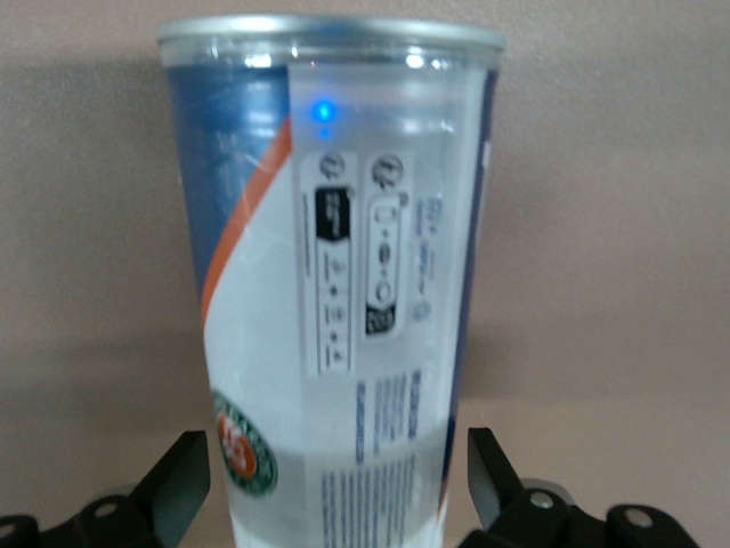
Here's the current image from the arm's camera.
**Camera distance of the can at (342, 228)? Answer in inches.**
That's 3.5 inches.

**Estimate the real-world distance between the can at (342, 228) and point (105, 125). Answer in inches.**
About 3.9 inches, straight-line.

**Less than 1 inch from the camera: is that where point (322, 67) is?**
no

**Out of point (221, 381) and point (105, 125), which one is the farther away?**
Point (105, 125), by depth.

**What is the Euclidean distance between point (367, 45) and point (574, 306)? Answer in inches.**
They're about 4.9 inches apart.

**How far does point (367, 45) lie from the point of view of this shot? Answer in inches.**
Estimated at 3.2 inches.

